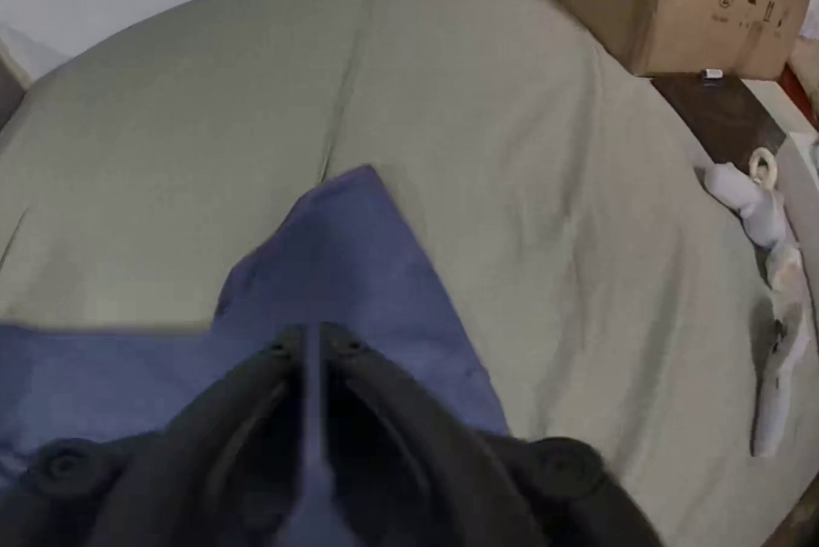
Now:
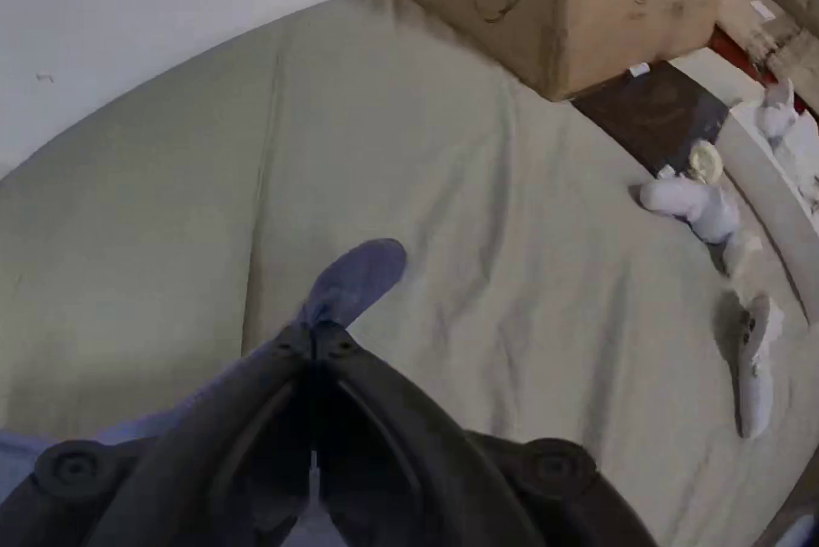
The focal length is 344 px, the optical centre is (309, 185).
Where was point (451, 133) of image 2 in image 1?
[540, 75]
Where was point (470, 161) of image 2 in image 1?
[556, 103]
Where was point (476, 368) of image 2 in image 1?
[546, 293]
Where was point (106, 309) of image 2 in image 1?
[158, 185]
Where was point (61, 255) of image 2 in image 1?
[115, 134]
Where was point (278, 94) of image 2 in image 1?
[368, 12]
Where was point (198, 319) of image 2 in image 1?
[261, 199]
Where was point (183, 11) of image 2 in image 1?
out of view
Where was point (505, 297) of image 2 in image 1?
[579, 230]
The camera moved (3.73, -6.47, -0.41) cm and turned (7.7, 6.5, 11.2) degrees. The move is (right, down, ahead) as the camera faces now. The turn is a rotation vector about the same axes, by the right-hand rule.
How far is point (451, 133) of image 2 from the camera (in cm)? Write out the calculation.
In image 1: (540, 75)
Lens distortion: too large to triangulate
Estimated depth ≈ 37.4 cm
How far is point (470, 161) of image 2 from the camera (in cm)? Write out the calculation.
In image 1: (556, 103)
Lens distortion: too large to triangulate
Estimated depth ≈ 34.1 cm
